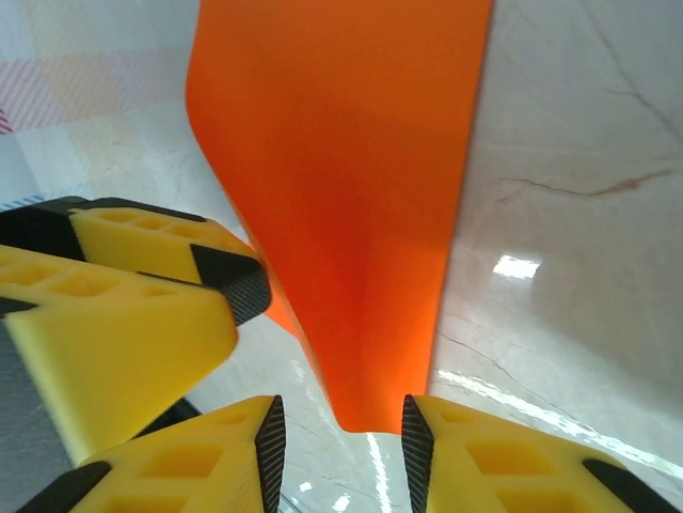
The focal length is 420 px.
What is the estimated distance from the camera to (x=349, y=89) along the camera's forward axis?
11.0 centimetres

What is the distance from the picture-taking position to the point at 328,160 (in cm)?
12.6

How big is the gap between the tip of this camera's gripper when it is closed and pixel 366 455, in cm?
10.9

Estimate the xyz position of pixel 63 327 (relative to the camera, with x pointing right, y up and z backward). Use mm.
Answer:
(-48, -12, -73)

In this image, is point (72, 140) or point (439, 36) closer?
point (439, 36)

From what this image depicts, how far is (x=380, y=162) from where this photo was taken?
0.112m

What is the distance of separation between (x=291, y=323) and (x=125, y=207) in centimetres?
7.9

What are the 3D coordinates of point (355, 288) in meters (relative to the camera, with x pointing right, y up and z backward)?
(0.006, -0.010, -0.139)

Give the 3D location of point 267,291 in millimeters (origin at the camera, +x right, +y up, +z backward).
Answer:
(-20, -10, -124)

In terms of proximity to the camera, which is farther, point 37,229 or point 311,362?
point 311,362

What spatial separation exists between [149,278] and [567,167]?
0.296ft

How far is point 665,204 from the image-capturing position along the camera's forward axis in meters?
0.071

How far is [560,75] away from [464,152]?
2.4 cm

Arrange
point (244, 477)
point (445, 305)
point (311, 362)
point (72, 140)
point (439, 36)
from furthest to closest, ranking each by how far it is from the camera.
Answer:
point (72, 140) > point (311, 362) > point (445, 305) > point (439, 36) > point (244, 477)

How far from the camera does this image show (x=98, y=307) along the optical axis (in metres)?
0.079

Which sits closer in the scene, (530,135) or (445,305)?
(530,135)

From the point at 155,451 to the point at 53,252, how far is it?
0.298 ft

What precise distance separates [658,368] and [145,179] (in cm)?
25.1

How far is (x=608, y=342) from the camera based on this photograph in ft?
0.287

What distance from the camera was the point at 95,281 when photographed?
0.090m

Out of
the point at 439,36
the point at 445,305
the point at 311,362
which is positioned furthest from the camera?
the point at 311,362

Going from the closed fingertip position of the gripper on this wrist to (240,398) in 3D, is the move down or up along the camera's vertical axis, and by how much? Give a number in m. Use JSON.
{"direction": "down", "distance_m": 0.060}

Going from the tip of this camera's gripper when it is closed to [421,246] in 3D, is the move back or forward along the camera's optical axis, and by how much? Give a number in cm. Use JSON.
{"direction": "forward", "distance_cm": 2.0}

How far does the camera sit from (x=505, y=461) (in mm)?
71

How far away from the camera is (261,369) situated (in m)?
0.235

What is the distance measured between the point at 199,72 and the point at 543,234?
13.4 centimetres

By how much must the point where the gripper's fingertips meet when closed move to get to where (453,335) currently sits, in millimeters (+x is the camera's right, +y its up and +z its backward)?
(32, 13, -26)
